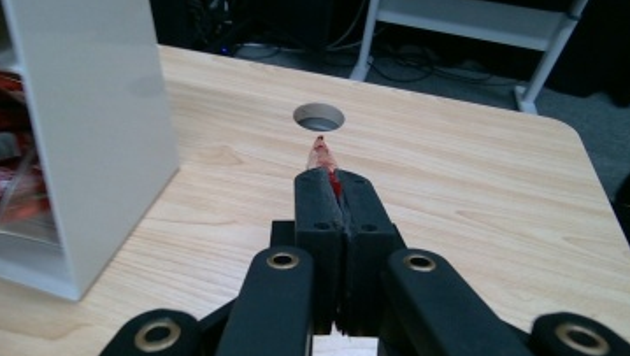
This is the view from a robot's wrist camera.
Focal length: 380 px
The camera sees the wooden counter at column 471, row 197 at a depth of 30.5 centimetres.
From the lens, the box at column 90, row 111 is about 18.9 centimetres away.
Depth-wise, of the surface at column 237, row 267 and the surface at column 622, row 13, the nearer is the surface at column 237, row 267.
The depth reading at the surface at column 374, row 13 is 160.6 centimetres.
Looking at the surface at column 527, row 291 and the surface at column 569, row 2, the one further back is the surface at column 569, row 2.
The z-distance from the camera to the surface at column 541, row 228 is 28.7 centimetres.
